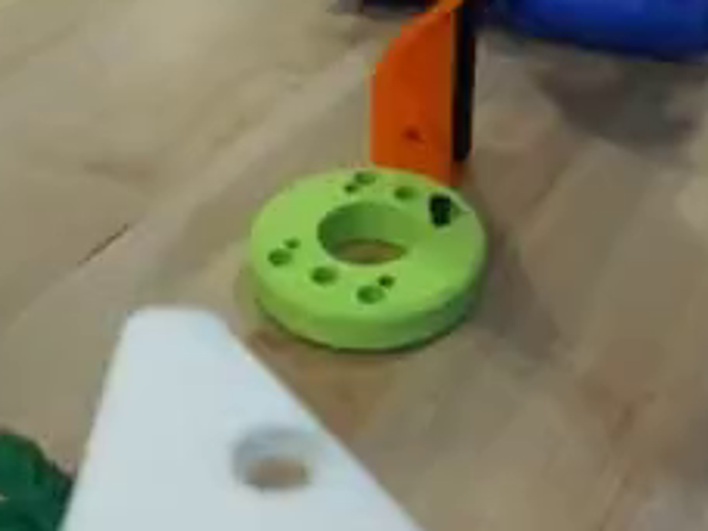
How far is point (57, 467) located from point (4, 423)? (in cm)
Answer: Best guess: 4.8 centimetres.
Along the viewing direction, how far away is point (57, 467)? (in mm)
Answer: Roughly 346 millimetres from the viewpoint.
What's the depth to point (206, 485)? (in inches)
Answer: The depth is 5.1 inches.
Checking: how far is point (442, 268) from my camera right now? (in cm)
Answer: The depth is 40.8 centimetres.
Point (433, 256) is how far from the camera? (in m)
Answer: Approximately 0.413 metres.
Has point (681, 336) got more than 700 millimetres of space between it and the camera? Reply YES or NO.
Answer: NO
